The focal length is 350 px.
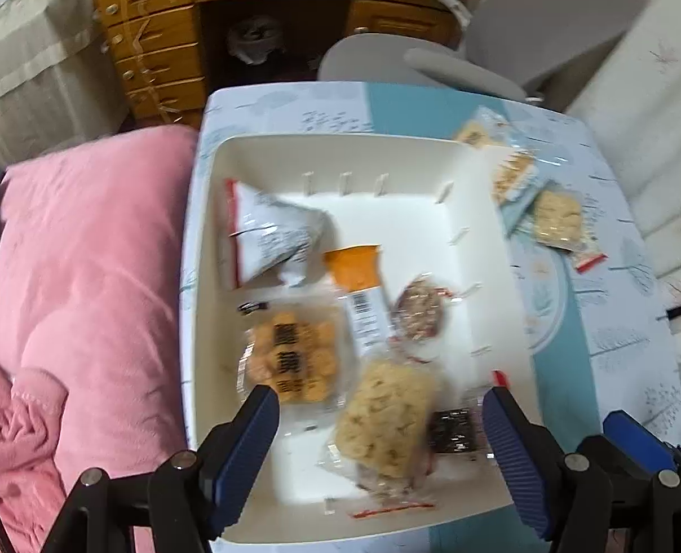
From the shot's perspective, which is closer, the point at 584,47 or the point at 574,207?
the point at 574,207

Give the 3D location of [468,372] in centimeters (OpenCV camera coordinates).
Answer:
(12.2, 9.1, 30.8)

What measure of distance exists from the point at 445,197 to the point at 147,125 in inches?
52.88

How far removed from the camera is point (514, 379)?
24.4 centimetres

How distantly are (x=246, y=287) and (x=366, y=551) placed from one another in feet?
0.863

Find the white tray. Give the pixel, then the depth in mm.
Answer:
(209, 235), 261 mm

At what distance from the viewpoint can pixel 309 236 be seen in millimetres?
288

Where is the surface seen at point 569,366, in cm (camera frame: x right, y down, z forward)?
(25.7, 9.8, 32.1)

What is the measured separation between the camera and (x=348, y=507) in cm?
23.0

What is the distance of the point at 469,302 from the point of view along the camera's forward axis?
0.325m

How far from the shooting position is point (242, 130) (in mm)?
401

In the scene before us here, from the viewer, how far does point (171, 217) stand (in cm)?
51.8

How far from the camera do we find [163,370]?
1.474 ft

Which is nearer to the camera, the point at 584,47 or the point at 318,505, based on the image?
the point at 318,505

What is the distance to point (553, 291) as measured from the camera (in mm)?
355

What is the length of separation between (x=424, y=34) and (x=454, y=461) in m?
1.216

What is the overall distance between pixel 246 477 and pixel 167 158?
59.5 centimetres

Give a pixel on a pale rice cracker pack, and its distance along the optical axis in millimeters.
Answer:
(388, 425), 227 millimeters
